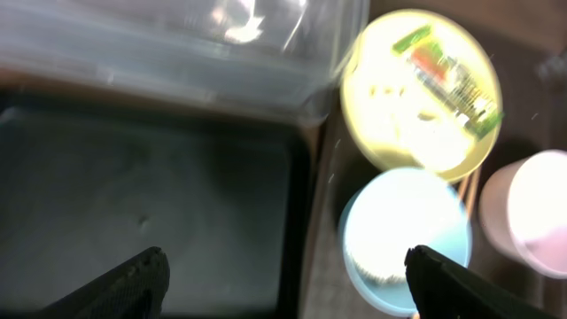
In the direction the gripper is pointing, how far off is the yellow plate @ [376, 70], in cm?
25.0 cm

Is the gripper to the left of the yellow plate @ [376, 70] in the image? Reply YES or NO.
YES

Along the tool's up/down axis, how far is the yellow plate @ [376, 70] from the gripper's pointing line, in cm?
up by 2.3 cm

